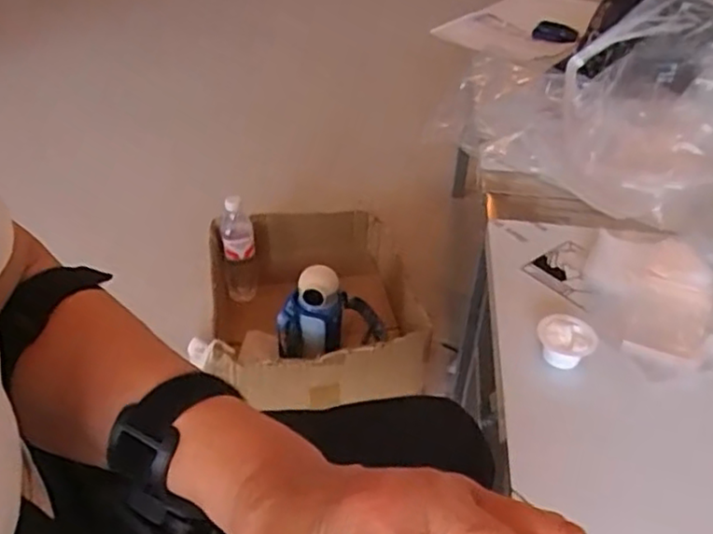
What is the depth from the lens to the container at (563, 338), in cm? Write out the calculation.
Opposite edges: (538, 338), (598, 338)
Actual span across the line of sight ≈ 5.8 cm
Span in pixels = 598 − 538 = 60 px
Focal length ≈ 660 px
Distance = focal length × actual span ÷ span in pixels = 660 × 5.8 ÷ 60 = 63.8 cm
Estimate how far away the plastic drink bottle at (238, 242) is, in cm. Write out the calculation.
Opposite edges: (230, 195), (247, 301)
Actual span across the line of sight ≈ 20.6 cm
Span in pixels = √((247 − 230)² + (301 − 195)²) = 107 px
Distance = focal length × actual span ÷ span in pixels = 660 × 20.6 ÷ 107 = 127.1 cm
